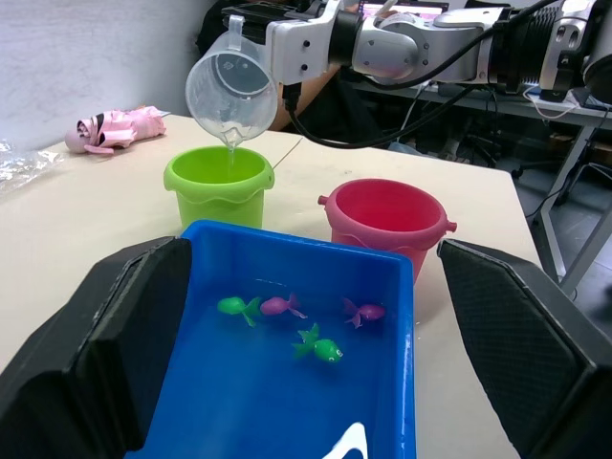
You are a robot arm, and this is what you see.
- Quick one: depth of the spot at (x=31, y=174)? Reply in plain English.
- 589 mm from the camera.
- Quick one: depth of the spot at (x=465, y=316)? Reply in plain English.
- 88 mm from the camera.
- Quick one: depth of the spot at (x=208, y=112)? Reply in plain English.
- 383 mm from the camera.
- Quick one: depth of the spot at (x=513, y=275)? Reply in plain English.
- 72 mm from the camera.
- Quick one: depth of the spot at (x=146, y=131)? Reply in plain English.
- 750 mm from the camera.
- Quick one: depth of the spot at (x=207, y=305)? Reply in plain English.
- 339 mm from the camera.
